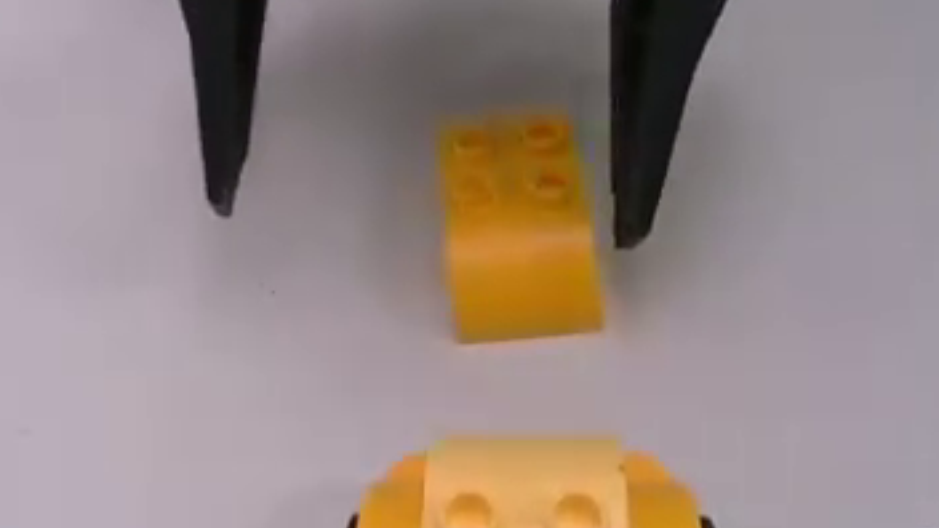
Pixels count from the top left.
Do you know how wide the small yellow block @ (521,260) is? 0.031 m
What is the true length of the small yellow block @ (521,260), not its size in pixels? 0.053 m
